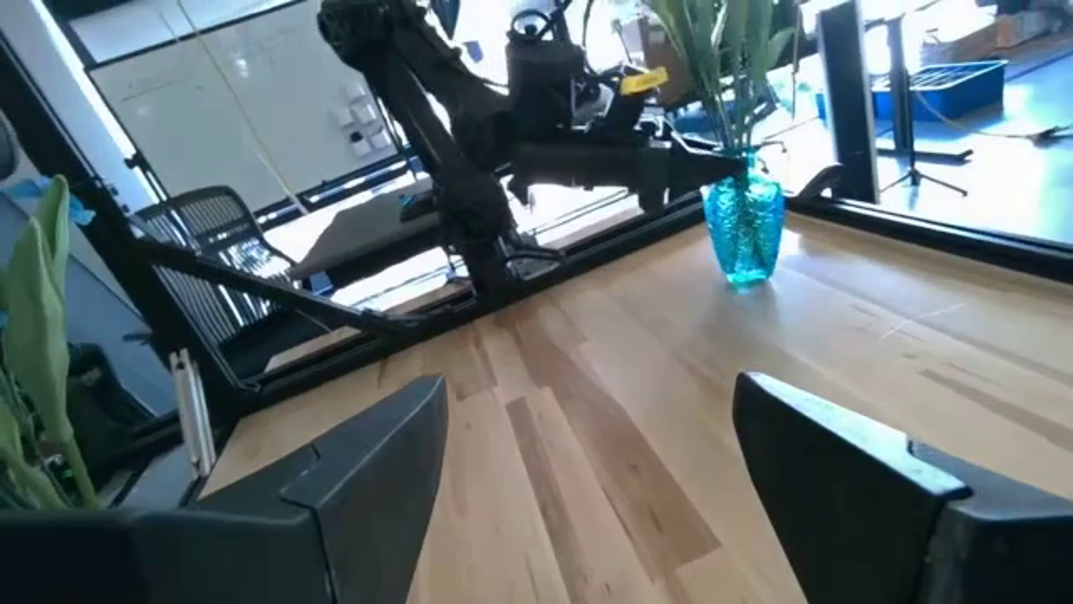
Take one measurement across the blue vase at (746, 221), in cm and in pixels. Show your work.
Actual size ≈ 6.8 cm
Opposite edges: (710, 234), (783, 209)
Size in pixels = √((783 - 710)² + (234 - 209)²) = 77 px
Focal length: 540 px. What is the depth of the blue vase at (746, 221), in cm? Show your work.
Depth = focal length × actual size / size in pixels = 540 × 6.8 / 77 = 47.7 cm
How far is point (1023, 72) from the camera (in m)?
3.473
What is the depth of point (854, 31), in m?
2.115
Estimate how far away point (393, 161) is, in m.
3.092
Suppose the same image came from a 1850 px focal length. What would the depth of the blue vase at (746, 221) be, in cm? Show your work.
Depth = focal length × actual size / size in pixels = 1850 × 6.8 / 77 = 163.4 cm
